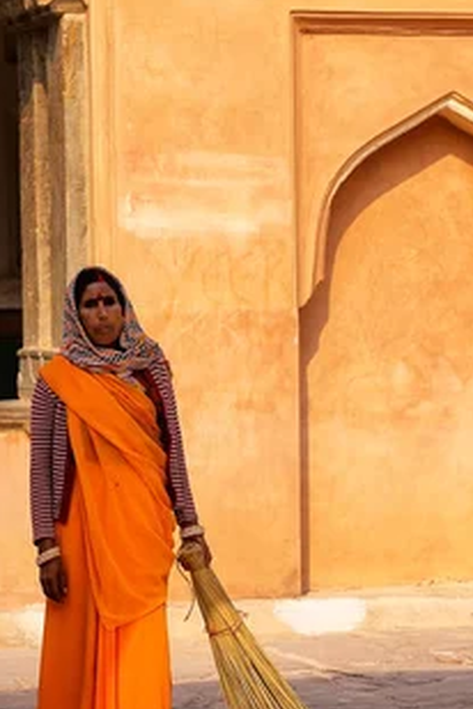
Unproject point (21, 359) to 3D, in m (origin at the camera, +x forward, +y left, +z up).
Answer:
(12.98, 1.01, -0.02)

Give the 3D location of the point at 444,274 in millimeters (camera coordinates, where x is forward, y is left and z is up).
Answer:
(13346, -1011, 391)

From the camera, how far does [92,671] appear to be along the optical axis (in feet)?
27.4

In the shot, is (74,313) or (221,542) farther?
(221,542)

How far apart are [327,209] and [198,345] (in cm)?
89

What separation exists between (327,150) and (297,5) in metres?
0.69

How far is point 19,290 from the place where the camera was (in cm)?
1455

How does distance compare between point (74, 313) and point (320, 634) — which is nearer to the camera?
point (74, 313)

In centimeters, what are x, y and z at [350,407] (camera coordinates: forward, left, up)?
(1315, -54, -25)

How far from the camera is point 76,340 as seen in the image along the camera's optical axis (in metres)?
8.63

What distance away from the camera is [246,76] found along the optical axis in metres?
12.5

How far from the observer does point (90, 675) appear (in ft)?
27.4

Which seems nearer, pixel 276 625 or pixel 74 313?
pixel 74 313

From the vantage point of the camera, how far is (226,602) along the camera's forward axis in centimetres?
851

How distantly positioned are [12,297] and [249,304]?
7.55ft

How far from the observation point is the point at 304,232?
41.7 feet

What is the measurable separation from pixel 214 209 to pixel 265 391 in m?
0.87

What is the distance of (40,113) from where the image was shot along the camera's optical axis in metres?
12.7

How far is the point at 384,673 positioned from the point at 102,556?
3101 mm

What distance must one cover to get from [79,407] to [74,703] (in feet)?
3.00

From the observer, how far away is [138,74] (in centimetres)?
1239
